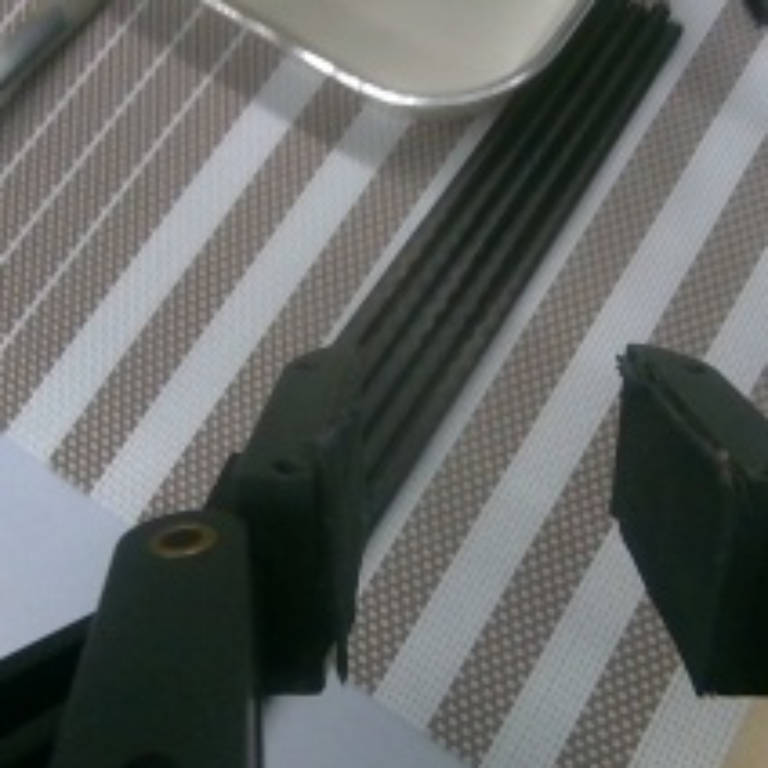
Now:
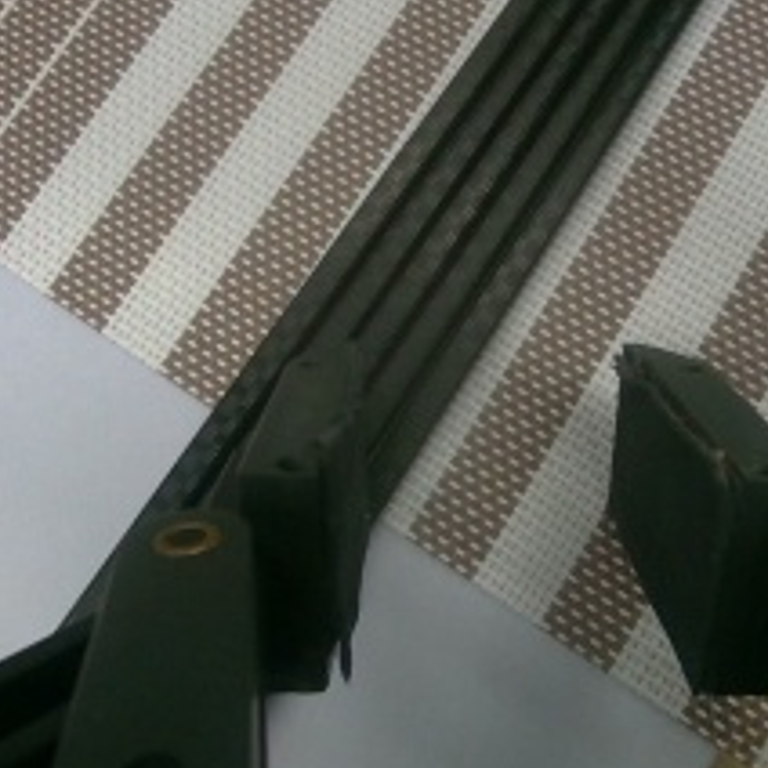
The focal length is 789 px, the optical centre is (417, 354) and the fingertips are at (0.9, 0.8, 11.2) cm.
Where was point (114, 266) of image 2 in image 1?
[100, 441]
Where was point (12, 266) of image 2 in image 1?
[20, 441]
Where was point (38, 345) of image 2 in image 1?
[37, 506]
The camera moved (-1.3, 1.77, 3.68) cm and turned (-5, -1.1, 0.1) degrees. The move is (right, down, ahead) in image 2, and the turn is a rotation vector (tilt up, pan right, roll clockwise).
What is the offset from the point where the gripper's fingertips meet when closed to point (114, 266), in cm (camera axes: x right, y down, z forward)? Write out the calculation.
In image 1: (100, 441)
Lens distortion: small
Corrected for the turn = (100, 441) rotated by (5, 1.1, -0.1) degrees = (119, 372)
Shift in y = 372 - 266 = 106 px
Pixels from centre = 372 - 354 = 18 px
Depth = (focal length * move down - pixels from centre * move ahead) / shift = (789 * 1.77 - 18 * 3.68) / 106 = (1396.53 - 66.24) / 106 = 1330.29 / 106 = 12.5 cm
Right of the camera = (x - centre x) * depth / focal length = (114 - 417) * 12.5 / 789 = -4.8 cm
Down from the camera = (y - centre y) * depth / focal length = (266 - 354) * 12.5 / 789 = -1.4 cm
From the fingertips = (right, down, depth) - fingertips = (-4.8, -1.4, 12.5) - (0.9, 0.8, 11.2) = (-5.7, -2.2, 1.3) cm
Between the fingers? no
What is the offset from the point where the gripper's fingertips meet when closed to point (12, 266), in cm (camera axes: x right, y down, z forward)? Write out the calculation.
In image 1: (20, 441)
Lens distortion: small
Corrected for the turn = (20, 441) rotated by (5, 1.1, -0.1) degrees = (41, 372)
Shift in y = 372 - 266 = 106 px
Pixels from centre = 372 - 354 = 18 px
Depth = (focal length * move down - pixels from centre * move ahead) / shift = (789 * 1.77 - 18 * 3.68) / 106 = (1396.53 - 66.24) / 106 = 1330.29 / 106 = 12.5 cm
Right of the camera = (x - centre x) * depth / focal length = (12 - 417) * 12.5 / 789 = -6.4 cm
Down from the camera = (y - centre y) * depth / focal length = (266 - 354) * 12.5 / 789 = -1.4 cm
From the fingertips = (right, down, depth) - fingertips = (-6.4, -1.4, 12.5) - (0.9, 0.8, 11.2) = (-7.3, -2.2, 1.3) cm
Between the fingers? no
